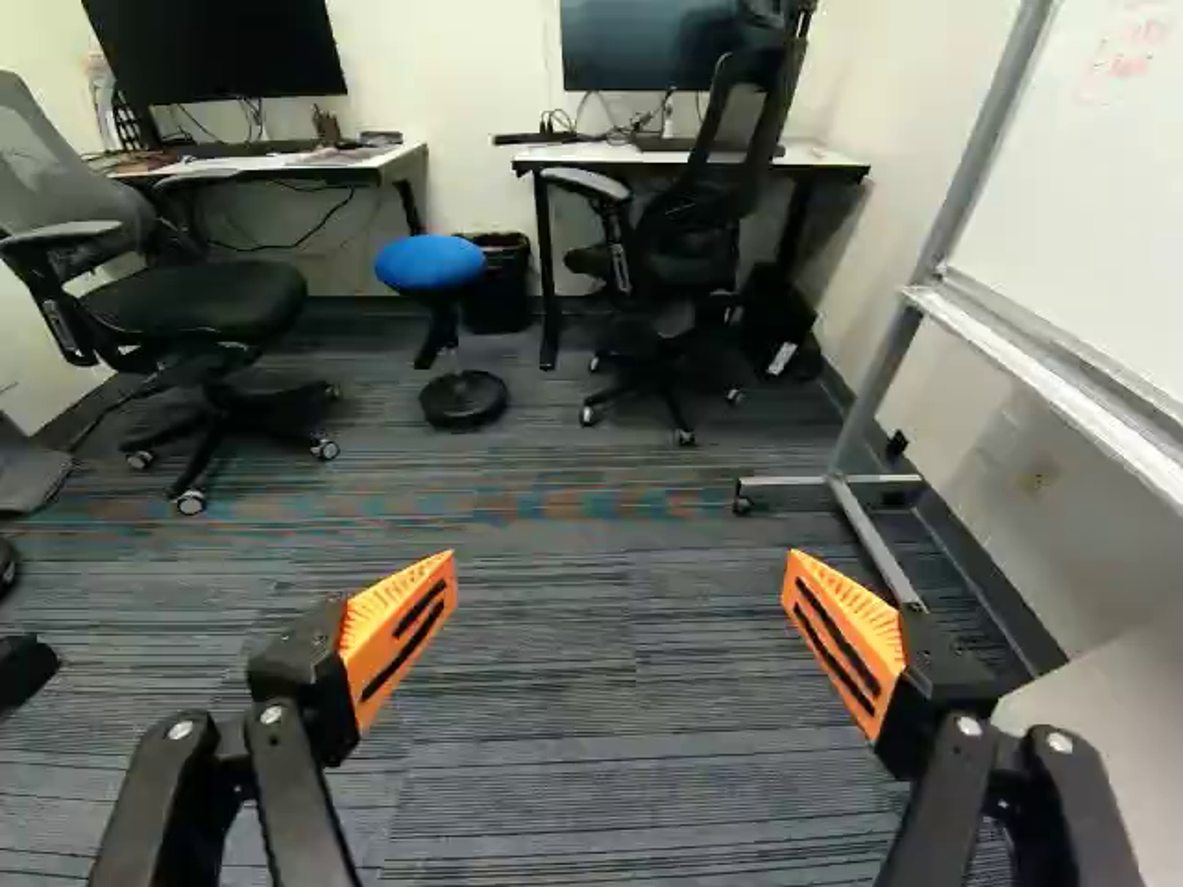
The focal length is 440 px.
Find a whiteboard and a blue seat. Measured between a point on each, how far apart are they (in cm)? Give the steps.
Whiteboard: at (1074, 226), depth ≈ 61.5 cm
Blue seat: at (429, 263), depth ≈ 127.7 cm
Difference across the image ≈ 121.5 cm
Depth difference = 127.7 - 61.5 = 66.2 cm
Total distance = sqrt(difference across the image^2 + depth difference^2) = sqrt(121.5^2 + 66.2^2) = 138.4 cm
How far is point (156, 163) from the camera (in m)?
1.535
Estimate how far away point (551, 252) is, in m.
1.995
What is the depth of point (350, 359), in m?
1.995
